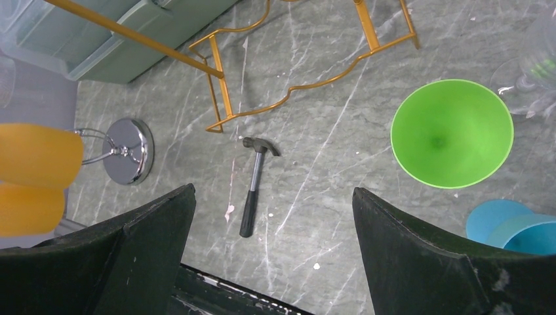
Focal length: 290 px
Operator: From the tips of the fingers, how far forward along the approach axis is the small hammer at (258, 144)? Report lengths in centimetres.
Robot: 23.1 centimetres
Operator: Does the small hammer at (258, 144) lie on the left-hand or right-hand side of the gripper?
Robot: left
